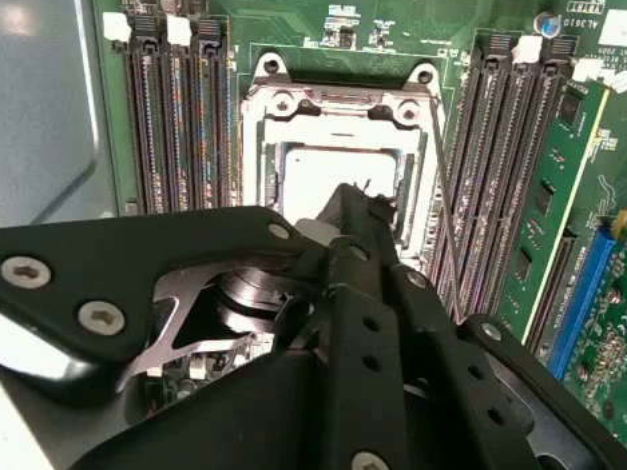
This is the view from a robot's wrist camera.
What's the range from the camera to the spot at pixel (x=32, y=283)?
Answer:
2.9 in.
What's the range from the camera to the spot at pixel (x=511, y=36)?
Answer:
6.8 in.
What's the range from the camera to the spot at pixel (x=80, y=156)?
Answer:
7.4 in.
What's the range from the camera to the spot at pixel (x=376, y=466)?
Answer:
2.6 in.
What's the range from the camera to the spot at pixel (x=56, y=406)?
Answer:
2.8 in.
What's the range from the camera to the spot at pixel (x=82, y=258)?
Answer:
3.2 in.
